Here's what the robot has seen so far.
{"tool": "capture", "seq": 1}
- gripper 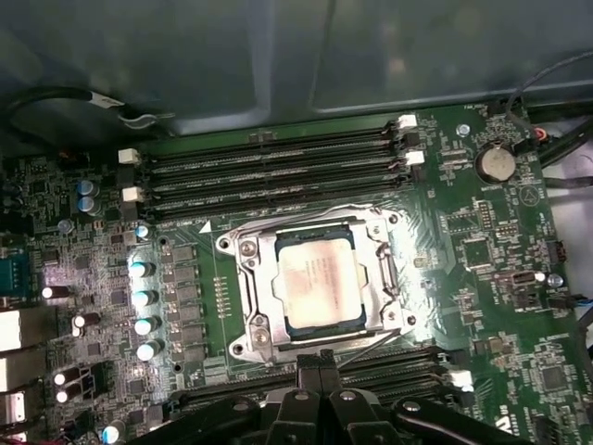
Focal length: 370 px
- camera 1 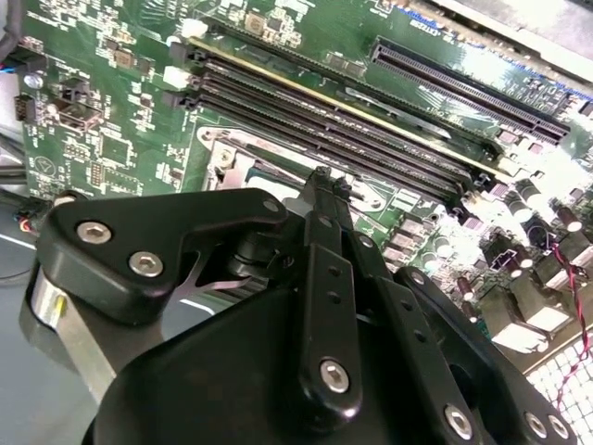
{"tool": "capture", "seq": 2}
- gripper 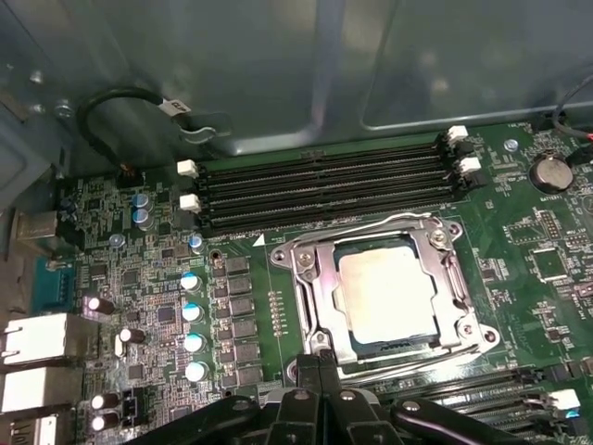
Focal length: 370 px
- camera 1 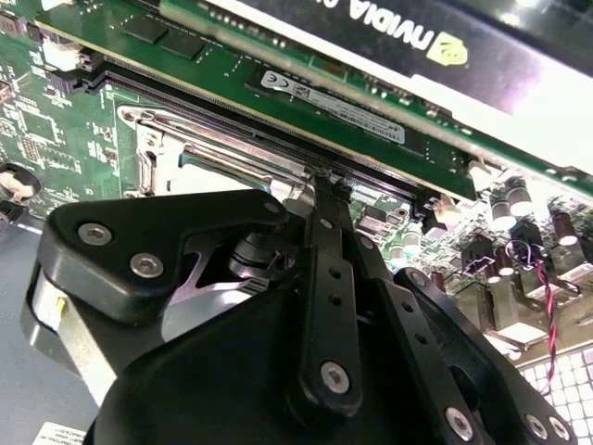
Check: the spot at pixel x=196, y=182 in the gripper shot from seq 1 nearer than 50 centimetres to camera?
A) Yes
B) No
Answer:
A
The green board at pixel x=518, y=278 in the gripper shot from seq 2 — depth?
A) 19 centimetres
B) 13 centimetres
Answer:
A
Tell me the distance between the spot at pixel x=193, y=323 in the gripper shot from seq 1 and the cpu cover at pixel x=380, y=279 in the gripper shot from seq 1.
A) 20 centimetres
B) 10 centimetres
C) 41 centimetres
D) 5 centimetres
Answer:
B
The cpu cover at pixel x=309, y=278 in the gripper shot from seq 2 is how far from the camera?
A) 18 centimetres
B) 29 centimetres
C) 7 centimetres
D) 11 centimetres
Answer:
A
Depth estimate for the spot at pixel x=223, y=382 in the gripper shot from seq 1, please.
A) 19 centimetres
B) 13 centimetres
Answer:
A
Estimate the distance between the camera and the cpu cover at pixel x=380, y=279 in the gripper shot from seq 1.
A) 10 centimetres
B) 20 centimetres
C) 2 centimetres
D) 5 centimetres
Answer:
B
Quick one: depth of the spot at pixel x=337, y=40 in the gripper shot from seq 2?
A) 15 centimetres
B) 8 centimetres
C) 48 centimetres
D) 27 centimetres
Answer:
A
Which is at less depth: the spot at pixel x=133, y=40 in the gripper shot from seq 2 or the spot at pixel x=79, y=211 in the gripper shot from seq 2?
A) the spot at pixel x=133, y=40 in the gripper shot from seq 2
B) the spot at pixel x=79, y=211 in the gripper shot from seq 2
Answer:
A
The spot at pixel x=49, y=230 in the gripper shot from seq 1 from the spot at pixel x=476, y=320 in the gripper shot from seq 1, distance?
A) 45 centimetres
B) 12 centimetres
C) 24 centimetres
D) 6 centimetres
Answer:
C
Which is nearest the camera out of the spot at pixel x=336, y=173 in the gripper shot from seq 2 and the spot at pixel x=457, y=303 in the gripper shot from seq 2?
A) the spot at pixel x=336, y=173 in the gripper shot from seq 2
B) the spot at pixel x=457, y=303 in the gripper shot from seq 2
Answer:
B
